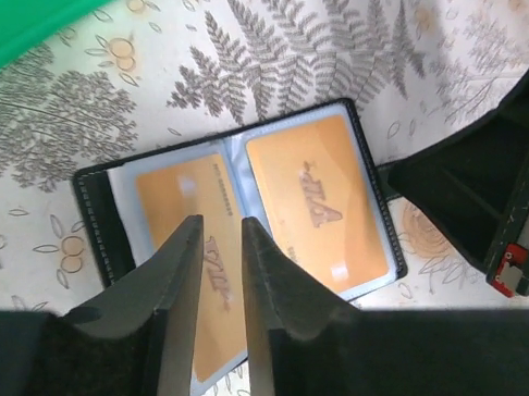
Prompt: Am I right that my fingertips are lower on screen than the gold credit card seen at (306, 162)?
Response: Yes.

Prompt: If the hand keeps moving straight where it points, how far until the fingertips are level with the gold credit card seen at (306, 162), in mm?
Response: 71 mm.

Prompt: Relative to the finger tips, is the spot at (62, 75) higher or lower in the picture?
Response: Higher.

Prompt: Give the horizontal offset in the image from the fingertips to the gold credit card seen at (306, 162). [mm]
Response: Right 40 mm.

